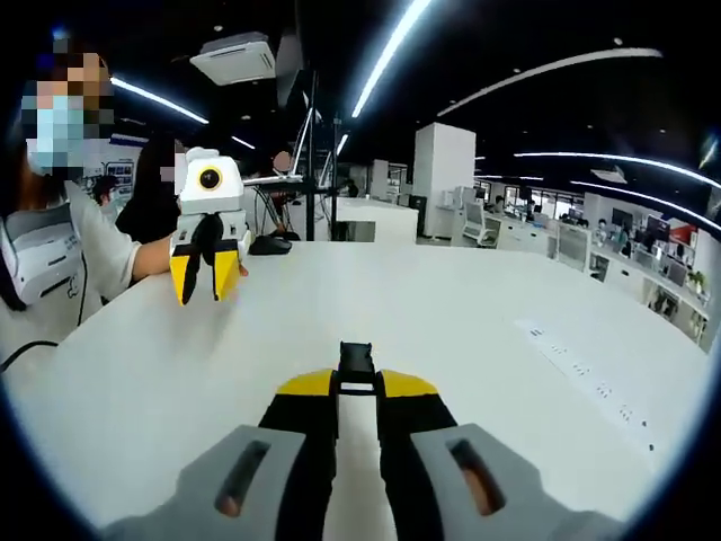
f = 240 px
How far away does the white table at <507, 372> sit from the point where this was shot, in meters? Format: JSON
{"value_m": 0.171}

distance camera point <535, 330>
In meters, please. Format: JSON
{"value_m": 0.234}

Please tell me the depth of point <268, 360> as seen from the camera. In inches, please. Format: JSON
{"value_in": 7.2}

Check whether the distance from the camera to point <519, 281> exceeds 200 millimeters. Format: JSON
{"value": true}

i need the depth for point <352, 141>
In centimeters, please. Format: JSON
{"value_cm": 526.2}

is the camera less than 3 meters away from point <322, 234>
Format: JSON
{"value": true}

